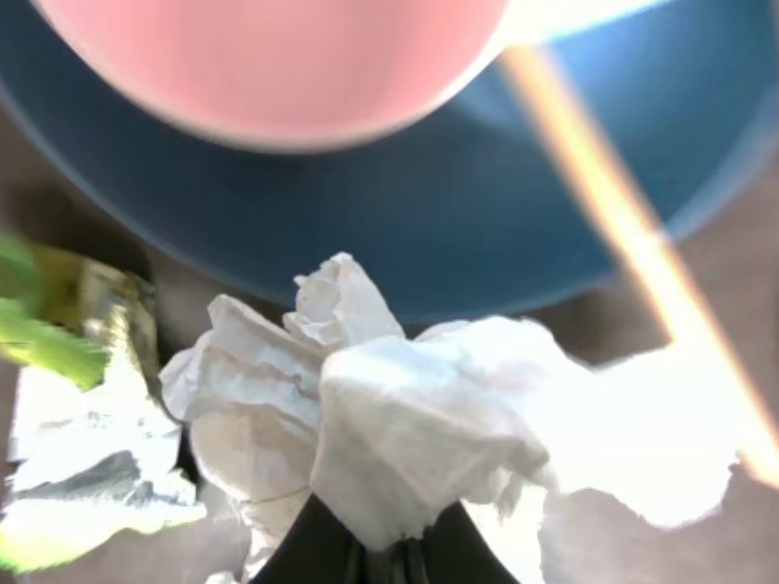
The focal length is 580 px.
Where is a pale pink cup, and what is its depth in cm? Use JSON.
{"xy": [217, 64], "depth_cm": 7.9}
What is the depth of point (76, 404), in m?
0.156
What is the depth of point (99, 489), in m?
0.151
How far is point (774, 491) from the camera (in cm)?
19.8
